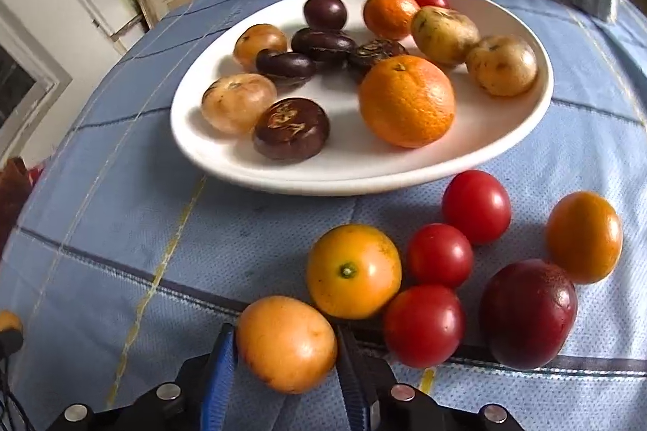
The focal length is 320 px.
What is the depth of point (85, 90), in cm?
104.0
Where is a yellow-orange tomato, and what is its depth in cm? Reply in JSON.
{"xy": [354, 271], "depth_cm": 10.4}
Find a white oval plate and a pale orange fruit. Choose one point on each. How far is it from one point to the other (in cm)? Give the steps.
White oval plate: at (337, 182), depth ≈ 11.7 cm
Pale orange fruit: at (288, 345), depth ≈ 10.0 cm
Offset in the image plane ≈ 6.0 cm
Depth offset = 11.7 - 10.0 = 1.7 cm
Straight-line distance = √(offset in the image plane² + depth offset²) = √(6.0² + 1.7²) = 6.2 cm
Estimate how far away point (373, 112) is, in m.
0.132
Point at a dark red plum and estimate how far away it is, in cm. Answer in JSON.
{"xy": [527, 313], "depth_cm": 7.9}
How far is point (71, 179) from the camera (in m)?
0.301
